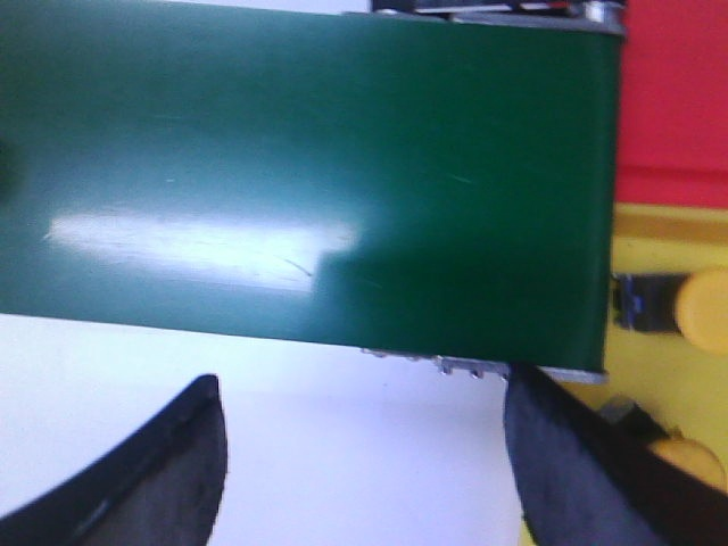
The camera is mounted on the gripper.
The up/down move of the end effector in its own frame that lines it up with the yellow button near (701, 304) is 3.3 centimetres down.
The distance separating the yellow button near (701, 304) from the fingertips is 19.4 centimetres.
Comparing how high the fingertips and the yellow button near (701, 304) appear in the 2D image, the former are lower.
